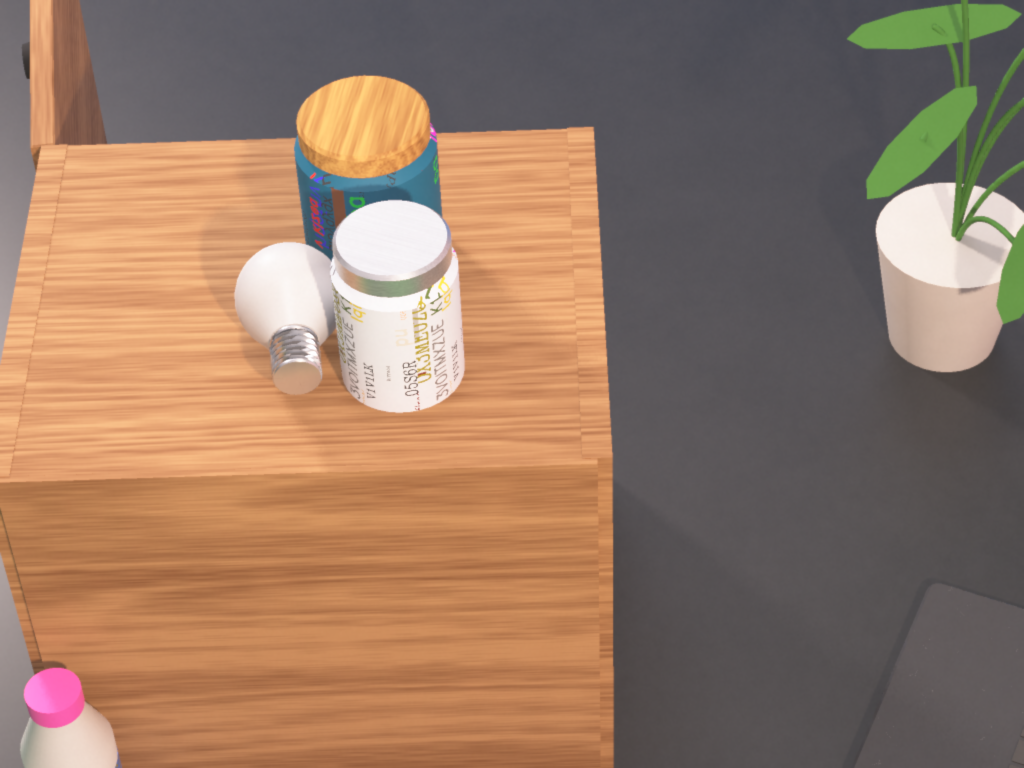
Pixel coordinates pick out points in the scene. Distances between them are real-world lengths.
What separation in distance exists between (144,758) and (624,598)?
12.62 inches

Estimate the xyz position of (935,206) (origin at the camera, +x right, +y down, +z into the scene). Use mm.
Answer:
(283, -118, 1633)

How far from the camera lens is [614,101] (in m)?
1.866

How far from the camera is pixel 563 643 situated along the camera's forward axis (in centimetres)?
131.9

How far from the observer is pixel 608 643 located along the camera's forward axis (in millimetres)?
1325

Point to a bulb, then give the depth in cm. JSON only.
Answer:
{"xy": [288, 311], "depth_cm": 123.5}

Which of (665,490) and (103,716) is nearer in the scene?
(103,716)

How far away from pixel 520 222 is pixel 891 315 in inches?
15.51

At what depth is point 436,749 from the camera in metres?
1.386

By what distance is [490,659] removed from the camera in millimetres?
1328

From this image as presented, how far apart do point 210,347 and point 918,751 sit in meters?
0.479

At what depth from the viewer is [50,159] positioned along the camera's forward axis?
1393 mm

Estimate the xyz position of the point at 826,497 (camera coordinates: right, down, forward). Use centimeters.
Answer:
(20.3, 7.3, 157.9)

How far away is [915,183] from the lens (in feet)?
5.871

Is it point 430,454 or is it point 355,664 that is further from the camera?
point 355,664

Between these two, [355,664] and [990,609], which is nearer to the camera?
[355,664]

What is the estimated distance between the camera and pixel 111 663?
132.6 cm

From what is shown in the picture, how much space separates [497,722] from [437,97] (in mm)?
654
